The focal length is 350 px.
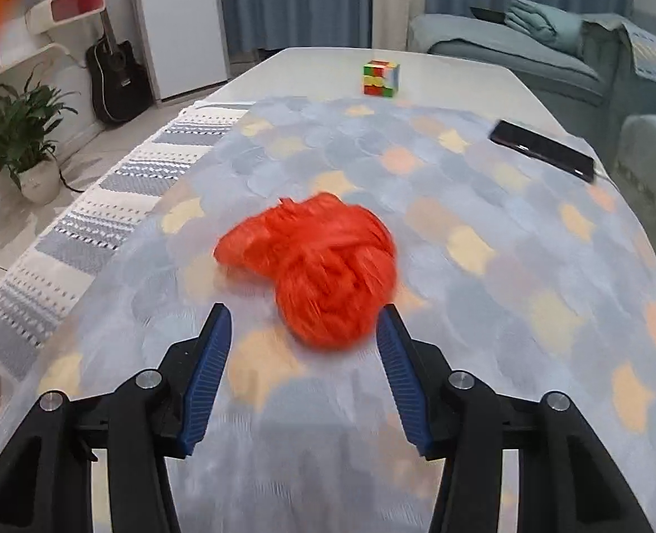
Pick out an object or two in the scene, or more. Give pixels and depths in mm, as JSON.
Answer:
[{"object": "crumpled red bag", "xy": [316, 262], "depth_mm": 203}]

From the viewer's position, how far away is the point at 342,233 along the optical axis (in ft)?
0.714

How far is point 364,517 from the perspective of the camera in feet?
0.453

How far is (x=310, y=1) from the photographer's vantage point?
5.197 feet

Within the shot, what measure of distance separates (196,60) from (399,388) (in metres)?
2.039

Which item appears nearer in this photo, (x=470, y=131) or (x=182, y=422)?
(x=182, y=422)

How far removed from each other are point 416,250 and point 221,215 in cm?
17.4

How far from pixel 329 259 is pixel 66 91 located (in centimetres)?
181.6

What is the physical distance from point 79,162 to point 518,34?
82.45 inches

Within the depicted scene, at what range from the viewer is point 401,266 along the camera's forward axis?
258 millimetres

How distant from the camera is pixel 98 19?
1187 mm

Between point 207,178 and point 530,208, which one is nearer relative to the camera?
point 530,208

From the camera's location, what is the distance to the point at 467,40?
0.870 metres

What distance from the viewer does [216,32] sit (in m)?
1.521

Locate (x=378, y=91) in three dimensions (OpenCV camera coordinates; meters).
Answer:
(0.091, -0.299, 0.536)

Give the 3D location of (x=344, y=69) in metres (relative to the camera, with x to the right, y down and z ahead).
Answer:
(0.043, -0.438, 0.680)

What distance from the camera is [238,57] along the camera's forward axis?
187.7 cm
